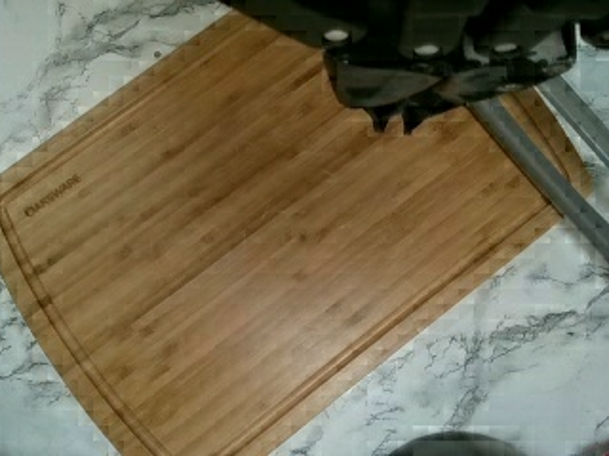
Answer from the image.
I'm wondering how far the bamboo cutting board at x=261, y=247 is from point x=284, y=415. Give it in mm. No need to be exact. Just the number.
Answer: 125
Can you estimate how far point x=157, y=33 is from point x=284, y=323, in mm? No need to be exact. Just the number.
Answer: 255
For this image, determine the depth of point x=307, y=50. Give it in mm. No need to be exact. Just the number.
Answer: 473
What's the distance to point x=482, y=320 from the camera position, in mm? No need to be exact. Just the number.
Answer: 459
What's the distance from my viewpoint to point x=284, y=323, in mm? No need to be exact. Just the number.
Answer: 443
